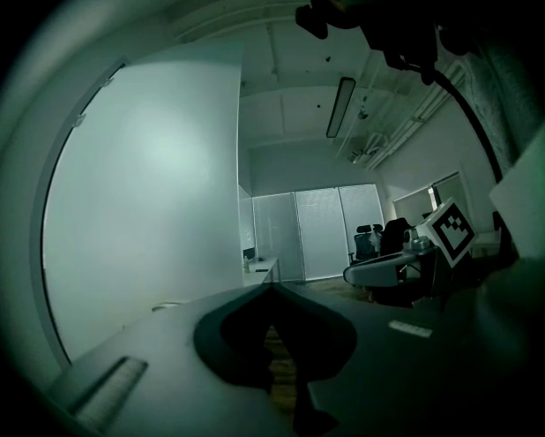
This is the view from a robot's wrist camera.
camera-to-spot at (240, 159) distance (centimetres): 267
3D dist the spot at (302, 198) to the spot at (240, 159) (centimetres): 175
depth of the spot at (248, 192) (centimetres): 309
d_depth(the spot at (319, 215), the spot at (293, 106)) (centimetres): 112
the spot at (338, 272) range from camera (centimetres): 296
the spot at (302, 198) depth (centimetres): 331
